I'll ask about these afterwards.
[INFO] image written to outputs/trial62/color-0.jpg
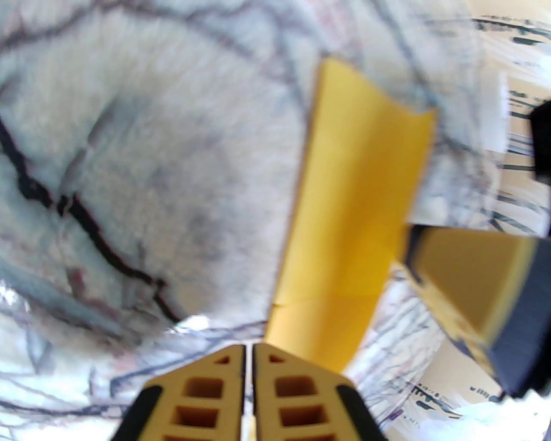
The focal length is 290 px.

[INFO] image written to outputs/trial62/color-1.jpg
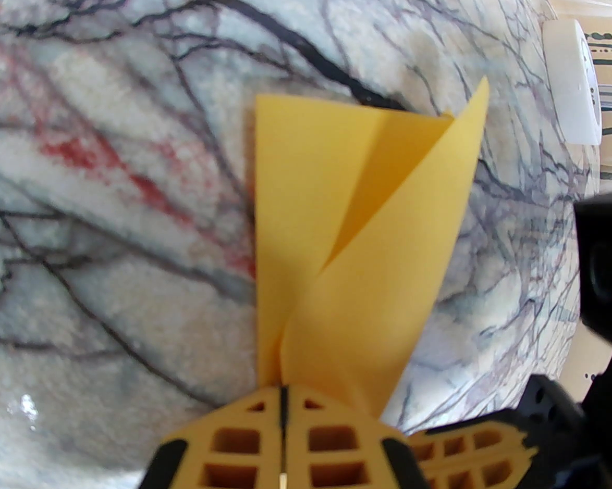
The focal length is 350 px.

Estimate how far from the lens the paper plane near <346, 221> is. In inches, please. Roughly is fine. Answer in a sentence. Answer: It's about 4 in away.
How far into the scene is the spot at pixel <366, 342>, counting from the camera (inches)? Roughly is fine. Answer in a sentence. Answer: It's roughly 4 in from the lens.
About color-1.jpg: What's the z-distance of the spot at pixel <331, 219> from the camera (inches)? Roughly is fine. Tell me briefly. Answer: About 4 in from the camera.
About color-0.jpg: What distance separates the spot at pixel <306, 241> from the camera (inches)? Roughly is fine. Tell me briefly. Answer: Around 5 in.
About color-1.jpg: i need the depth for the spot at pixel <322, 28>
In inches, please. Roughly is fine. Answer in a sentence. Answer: It's 3 in away.
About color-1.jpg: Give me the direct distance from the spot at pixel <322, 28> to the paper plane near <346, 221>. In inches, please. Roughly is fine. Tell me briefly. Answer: approx 2 in
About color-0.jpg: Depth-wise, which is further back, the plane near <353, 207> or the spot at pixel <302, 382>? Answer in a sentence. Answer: The plane near <353, 207> is further.
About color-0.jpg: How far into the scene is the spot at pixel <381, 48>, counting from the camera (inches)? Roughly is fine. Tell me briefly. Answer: Maybe 4 in.
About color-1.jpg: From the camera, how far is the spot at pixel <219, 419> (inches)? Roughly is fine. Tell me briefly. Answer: 3 in or so.
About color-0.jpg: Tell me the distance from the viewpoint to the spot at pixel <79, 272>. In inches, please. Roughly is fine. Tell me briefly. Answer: Looks like 3 in.
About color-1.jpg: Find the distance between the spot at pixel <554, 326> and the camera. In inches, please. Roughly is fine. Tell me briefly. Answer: Approximately 12 in.
